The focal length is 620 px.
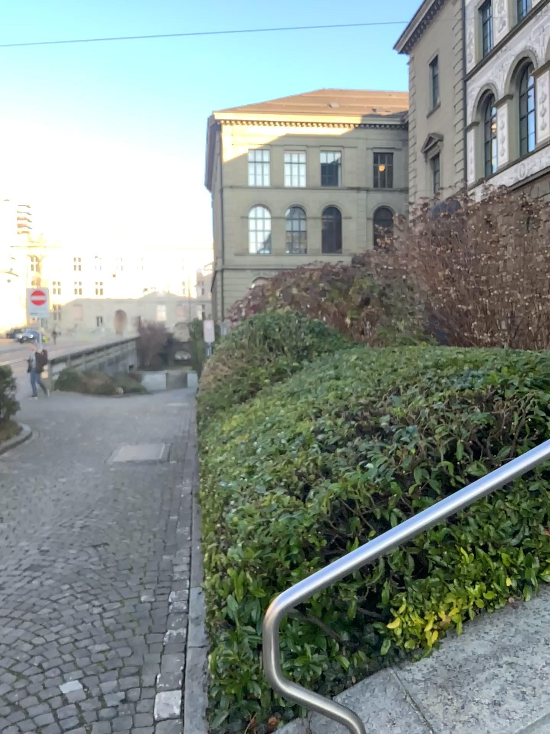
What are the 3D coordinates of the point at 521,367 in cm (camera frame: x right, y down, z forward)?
(128, 4, 319)

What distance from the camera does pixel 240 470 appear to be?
3594 millimetres

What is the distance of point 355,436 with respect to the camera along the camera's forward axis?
10.2 ft

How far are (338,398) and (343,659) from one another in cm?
191

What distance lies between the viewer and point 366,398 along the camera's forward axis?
376 centimetres

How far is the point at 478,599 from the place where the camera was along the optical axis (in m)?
2.45

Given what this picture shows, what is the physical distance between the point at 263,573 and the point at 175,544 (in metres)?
2.65

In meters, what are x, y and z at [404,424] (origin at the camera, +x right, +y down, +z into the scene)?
(0.62, 0.31, 2.93)

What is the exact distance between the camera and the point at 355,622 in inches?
97.6

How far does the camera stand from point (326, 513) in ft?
8.03

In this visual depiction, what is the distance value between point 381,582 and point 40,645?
6.77 ft

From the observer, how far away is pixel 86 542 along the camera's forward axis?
4953mm

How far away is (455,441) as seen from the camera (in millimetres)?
2578

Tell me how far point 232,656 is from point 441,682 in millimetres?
871

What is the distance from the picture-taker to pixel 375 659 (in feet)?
8.03

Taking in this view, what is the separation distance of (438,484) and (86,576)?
9.52 ft

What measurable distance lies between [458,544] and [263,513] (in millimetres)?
817

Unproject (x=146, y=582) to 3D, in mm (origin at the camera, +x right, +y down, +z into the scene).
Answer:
(-880, 1536, 4242)
